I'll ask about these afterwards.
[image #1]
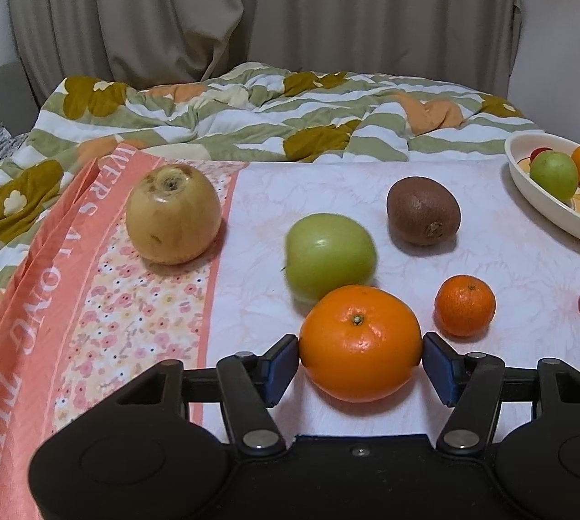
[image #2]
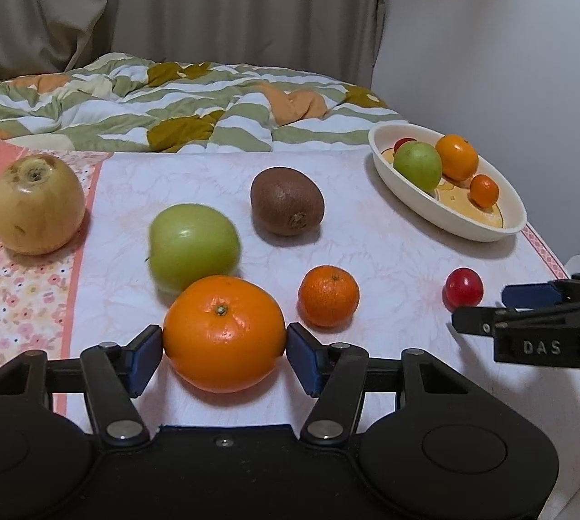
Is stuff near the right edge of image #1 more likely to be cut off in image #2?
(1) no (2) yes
1
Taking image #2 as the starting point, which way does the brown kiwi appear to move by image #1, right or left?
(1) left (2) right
2
